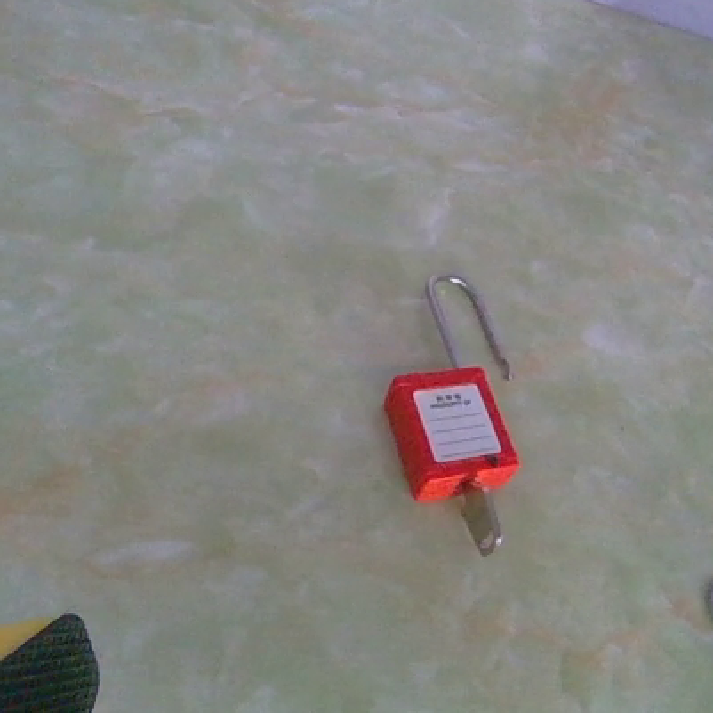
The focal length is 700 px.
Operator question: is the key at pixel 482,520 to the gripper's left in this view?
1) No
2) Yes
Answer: 1)
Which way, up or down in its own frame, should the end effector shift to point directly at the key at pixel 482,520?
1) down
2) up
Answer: 1)
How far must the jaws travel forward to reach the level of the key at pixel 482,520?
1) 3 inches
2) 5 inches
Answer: 2)
